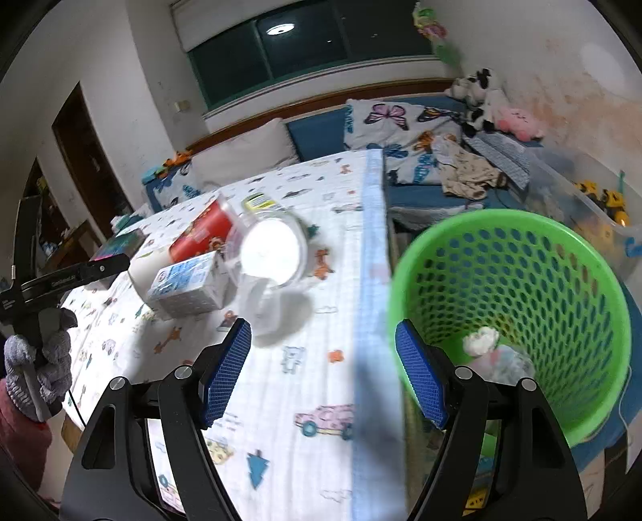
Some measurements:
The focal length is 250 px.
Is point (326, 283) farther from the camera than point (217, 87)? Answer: Nope
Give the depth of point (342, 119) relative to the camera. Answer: 112.5 cm
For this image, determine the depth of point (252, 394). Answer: 17.7 cm
